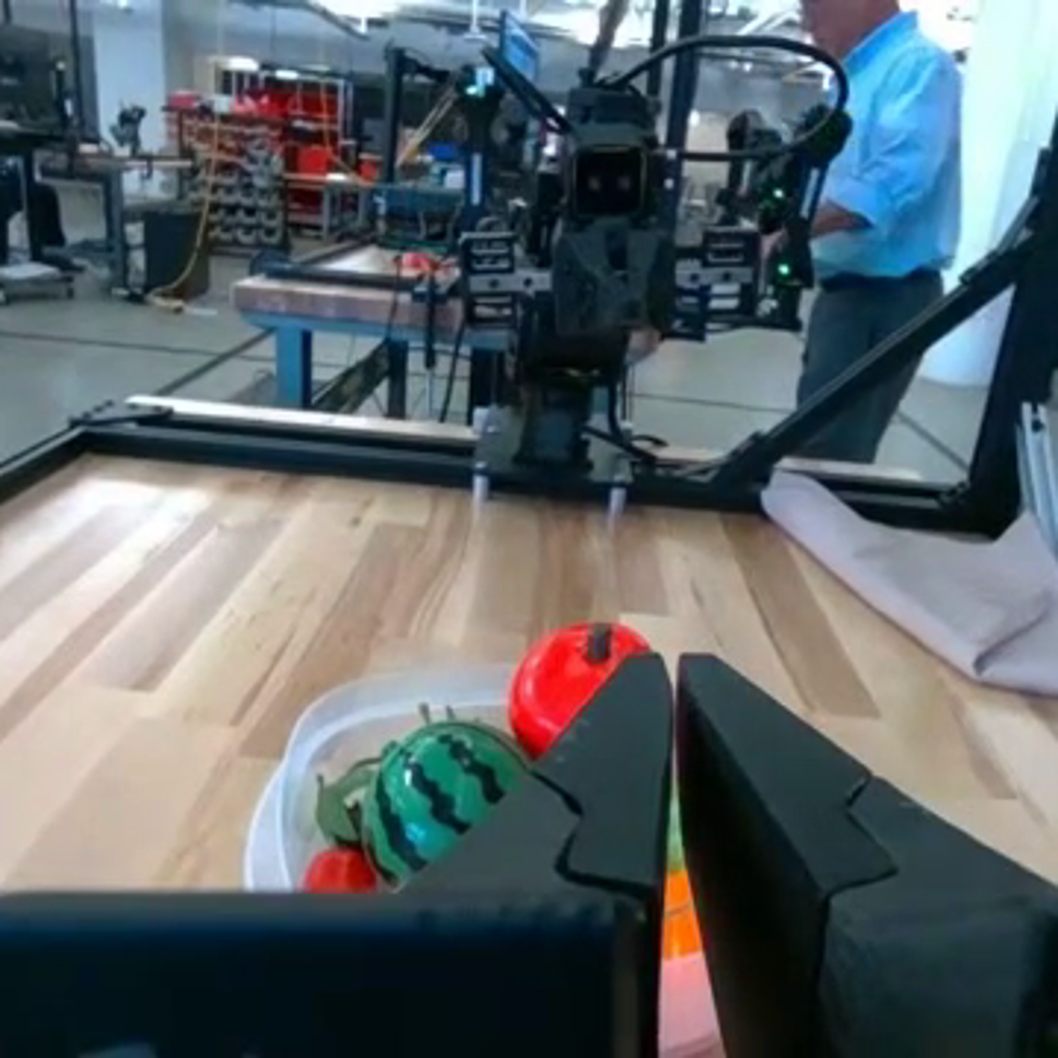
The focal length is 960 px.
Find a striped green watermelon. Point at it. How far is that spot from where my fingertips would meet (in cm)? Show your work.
Where the fingertips would meet: pixel (689, 705), depth ≈ 11.0 cm
Striped green watermelon: pixel (454, 768), depth ≈ 30.4 cm
Ahead = object depth - fingertip depth = 30.4 - 11.0 = 19.4 cm
Right of the fingertips ≈ -5.7 cm
Down from the fingertips ≈ 5.4 cm
Distance = √(ahead² + right² + down²) = √(19.4² + (-5.7)² + 5.4²) = 20.9 cm
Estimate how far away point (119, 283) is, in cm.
492.9
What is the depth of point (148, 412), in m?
0.79
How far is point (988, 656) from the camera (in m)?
0.55
